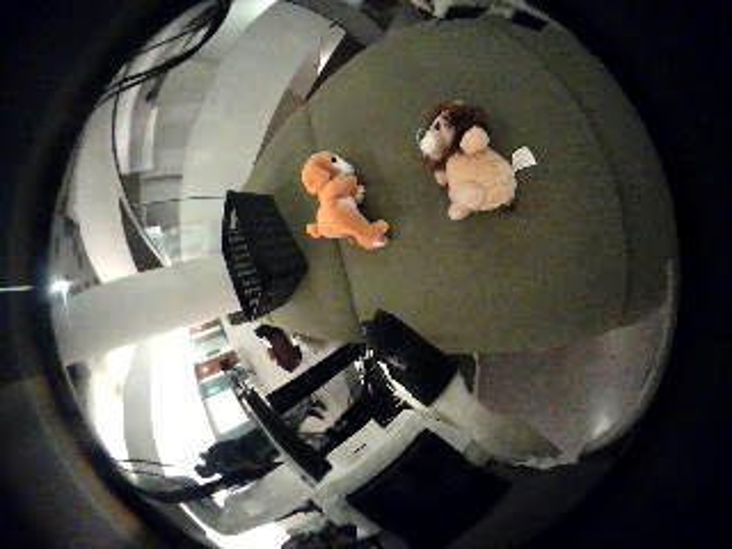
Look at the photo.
Give the depth of pixel (x=387, y=282) relative to the camera. Tell me briefly. -> It's 334 mm away.
Give the depth of pixel (x=380, y=232) relative to the camera. Tell me briefly. -> It's 282 mm away.
Give the depth of pixel (x=431, y=181) relative to the camera. Tell me briefly. -> It's 244 mm away.
Give the depth of pixel (x=291, y=174) relative to the camera. Tell me briefly. -> It's 443 mm away.
Give the depth of pixel (x=280, y=374) relative to the camera. Tell me briefly. -> It's 2425 mm away.
Give the depth of pixel (x=520, y=261) relative to the camera. Tell me briefly. -> It's 192 mm away.
the depth at pixel (x=305, y=252)? Tell me briefly. -> Estimated at 464 mm.
